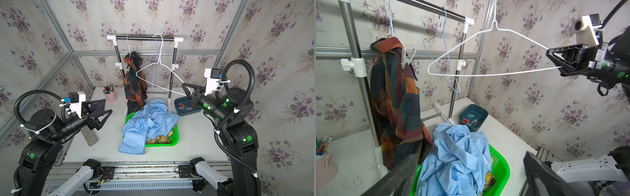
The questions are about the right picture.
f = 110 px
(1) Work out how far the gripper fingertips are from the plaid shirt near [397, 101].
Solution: Something like 32.3 centimeters.
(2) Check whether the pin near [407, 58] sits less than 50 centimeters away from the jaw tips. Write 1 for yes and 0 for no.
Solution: 1
